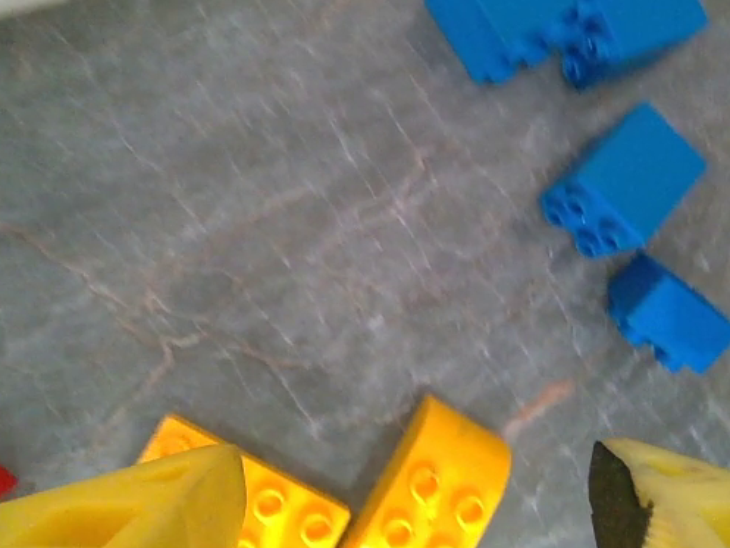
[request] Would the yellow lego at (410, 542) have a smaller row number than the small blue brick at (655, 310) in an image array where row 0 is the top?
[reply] no
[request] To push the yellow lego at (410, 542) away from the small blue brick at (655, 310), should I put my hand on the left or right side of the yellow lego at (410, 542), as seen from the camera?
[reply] right
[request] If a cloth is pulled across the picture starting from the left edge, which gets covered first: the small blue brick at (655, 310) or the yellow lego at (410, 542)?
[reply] the yellow lego
